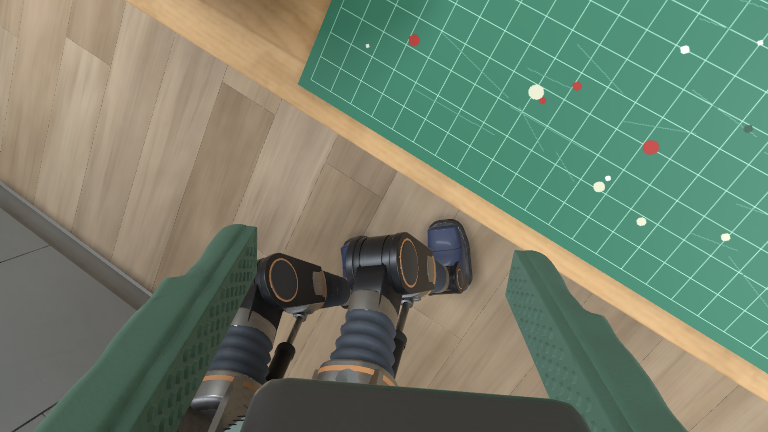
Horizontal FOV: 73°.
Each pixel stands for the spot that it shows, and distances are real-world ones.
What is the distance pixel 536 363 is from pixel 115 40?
1.764 metres

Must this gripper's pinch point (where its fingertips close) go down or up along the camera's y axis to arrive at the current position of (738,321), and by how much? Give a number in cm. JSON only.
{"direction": "down", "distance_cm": 5.7}

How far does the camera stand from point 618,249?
1.213ft

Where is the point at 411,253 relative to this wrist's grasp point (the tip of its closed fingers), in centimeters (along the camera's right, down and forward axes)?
(5.0, 5.3, 77.9)

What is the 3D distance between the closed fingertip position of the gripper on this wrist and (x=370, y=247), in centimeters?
75.9

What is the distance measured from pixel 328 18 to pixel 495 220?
200mm

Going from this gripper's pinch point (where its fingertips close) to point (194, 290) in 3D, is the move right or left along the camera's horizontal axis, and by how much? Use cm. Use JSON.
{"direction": "left", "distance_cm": 4.4}

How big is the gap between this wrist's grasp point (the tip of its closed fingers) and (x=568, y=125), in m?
0.242

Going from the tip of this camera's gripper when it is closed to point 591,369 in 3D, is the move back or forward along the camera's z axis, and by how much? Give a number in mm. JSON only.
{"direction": "back", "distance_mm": 59}

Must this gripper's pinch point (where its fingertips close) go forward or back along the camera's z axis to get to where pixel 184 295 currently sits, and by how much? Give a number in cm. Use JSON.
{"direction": "back", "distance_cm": 4.8}

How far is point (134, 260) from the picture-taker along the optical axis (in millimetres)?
1799

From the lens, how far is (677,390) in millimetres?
1262

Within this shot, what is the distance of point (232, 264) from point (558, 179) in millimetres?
288

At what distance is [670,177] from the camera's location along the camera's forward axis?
34.5cm

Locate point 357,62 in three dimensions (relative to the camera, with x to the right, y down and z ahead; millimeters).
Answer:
(-20, -118, 400)

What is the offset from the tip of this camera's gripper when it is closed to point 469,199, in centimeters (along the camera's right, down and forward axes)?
(6.6, -2.7, 23.4)

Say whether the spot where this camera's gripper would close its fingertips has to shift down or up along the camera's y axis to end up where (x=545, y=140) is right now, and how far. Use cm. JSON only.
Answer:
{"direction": "up", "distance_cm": 6.8}

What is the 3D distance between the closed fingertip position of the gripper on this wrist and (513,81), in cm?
24.1

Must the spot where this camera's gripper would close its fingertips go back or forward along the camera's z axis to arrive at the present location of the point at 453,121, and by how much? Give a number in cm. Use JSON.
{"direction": "forward", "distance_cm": 21.8}

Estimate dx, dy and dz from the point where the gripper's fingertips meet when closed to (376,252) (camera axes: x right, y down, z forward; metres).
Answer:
(-0.013, 0.049, 0.746)
